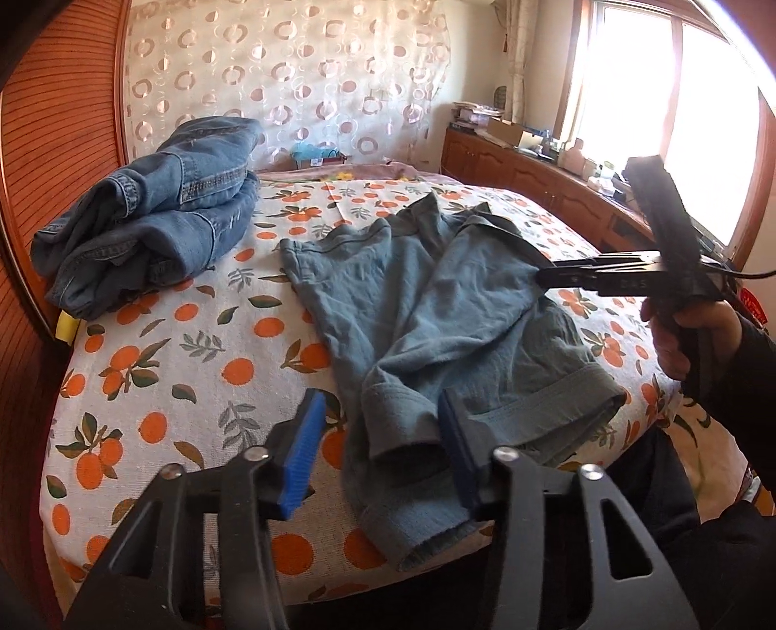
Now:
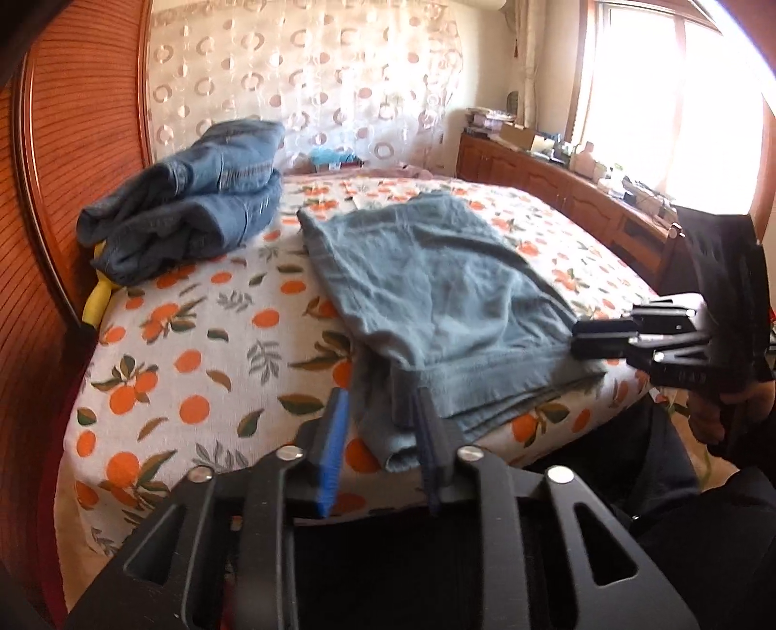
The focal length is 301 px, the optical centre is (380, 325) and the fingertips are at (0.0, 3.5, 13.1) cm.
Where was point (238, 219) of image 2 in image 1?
[203, 239]
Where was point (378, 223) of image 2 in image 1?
[365, 244]
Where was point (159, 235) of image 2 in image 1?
[114, 263]
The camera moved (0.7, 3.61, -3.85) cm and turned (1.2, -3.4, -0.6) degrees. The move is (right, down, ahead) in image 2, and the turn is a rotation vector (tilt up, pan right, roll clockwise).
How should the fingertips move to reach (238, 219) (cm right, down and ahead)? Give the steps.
In image 1: (203, 239)
Lens distortion: too large to triangulate
Depth by eye ≈ 25.2 cm
Right of the camera ≈ -13.6 cm
Down from the camera ≈ -10.2 cm
From the fingertips = (right, down, depth) - fingertips = (-13.6, -10.2, 25.2) - (0.0, 3.5, 13.1) = (-13.6, -13.7, 12.1) cm
Between the fingers? no
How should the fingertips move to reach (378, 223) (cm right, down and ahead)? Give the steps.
In image 1: (365, 244)
Lens distortion: too large to triangulate
Depth by eye ≈ 31.2 cm
Right of the camera ≈ -0.3 cm
Down from the camera ≈ -11.0 cm
From the fingertips = (right, down, depth) - fingertips = (-0.3, -11.0, 31.2) - (0.0, 3.5, 13.1) = (-0.3, -14.5, 18.1) cm
Between the fingers? no
